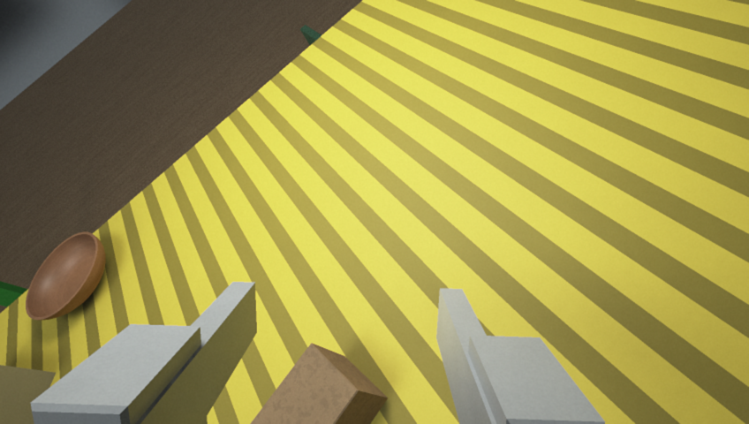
* **gripper-frame vertical shift to the point at (587, 109):** 8.3 cm up
* **gripper tip distance to the point at (384, 64):** 37.6 cm
* **axial distance tip to the point at (328, 223):** 22.4 cm
* **the point at (587, 109) along-axis offset from fingertips:** 19.9 cm
* **sideways alignment to the point at (587, 109):** 18.8 cm right
